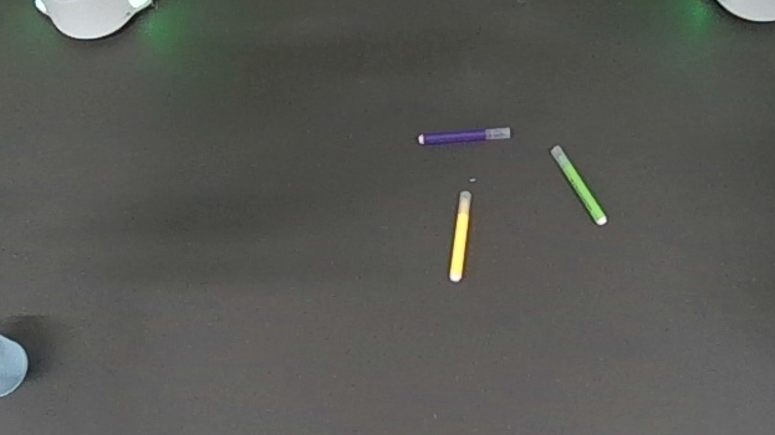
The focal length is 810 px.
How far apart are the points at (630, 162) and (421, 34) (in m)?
0.369
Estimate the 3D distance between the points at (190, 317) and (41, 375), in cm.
20.7
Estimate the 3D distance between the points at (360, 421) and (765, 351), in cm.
53.1
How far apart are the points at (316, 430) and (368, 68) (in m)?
0.541
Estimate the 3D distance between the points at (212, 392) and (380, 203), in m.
0.346
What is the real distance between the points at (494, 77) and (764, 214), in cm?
42.7
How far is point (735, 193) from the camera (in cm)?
112.8
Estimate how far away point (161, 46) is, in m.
1.259
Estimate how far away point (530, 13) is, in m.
1.240
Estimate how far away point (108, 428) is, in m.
1.048
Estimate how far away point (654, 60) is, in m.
1.207
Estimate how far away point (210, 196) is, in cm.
116.6
